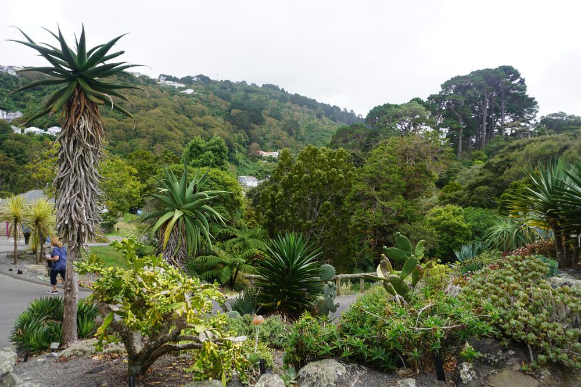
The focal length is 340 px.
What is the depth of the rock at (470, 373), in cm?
353.7
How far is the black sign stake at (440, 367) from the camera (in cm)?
358.0
